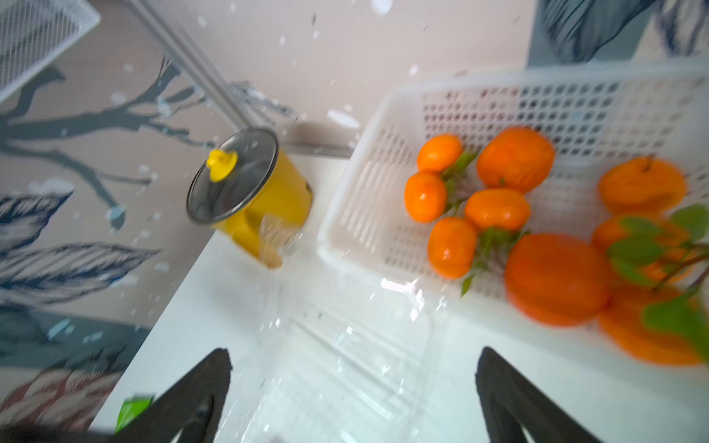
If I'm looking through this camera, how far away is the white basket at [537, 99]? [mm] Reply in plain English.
As far as I can tell, the white basket at [537, 99] is 283 mm from the camera.

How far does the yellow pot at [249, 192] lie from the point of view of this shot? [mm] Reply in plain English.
From the lens, the yellow pot at [249, 192] is about 337 mm away.

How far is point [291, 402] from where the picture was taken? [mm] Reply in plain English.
Point [291, 402] lies at roughly 307 mm from the camera.

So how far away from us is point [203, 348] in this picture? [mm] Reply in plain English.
As far as I can tell, point [203, 348] is 398 mm from the camera.

